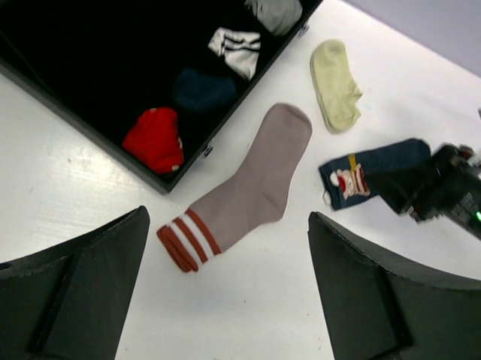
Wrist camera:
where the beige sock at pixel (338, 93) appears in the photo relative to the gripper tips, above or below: above
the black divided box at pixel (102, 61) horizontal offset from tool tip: 15 centimeters left
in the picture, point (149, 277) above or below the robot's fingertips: below
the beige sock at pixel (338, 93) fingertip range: 41 centimeters
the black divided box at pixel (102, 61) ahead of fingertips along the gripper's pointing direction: 23 centimeters
